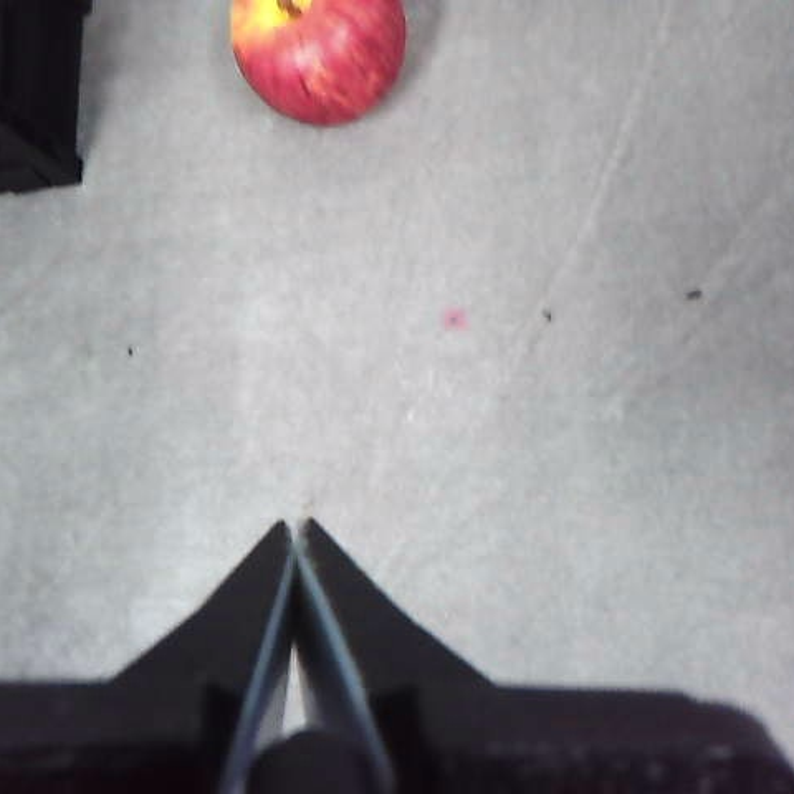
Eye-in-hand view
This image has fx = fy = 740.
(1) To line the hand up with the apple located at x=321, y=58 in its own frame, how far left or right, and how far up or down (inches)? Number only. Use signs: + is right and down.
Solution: [0.4, -3.5]
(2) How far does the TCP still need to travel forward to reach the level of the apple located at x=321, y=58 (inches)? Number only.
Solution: 8.5
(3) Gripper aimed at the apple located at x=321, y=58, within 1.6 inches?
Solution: No.
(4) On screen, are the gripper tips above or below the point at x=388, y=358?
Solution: Below.
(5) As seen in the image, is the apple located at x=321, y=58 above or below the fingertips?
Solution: Above.
